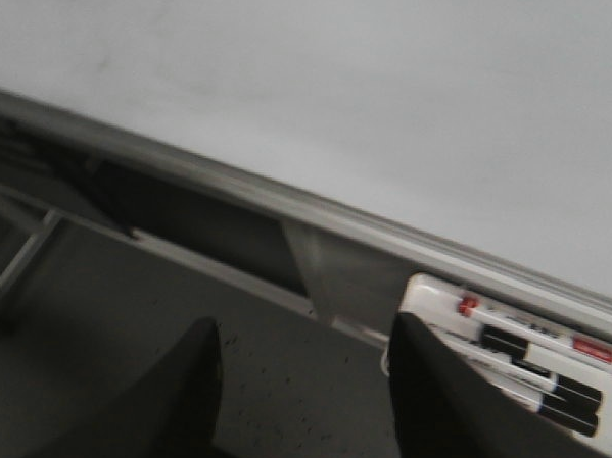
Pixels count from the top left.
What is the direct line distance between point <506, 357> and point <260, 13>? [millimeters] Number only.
302
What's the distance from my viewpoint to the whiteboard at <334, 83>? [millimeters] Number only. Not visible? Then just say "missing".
241
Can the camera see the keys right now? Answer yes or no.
no
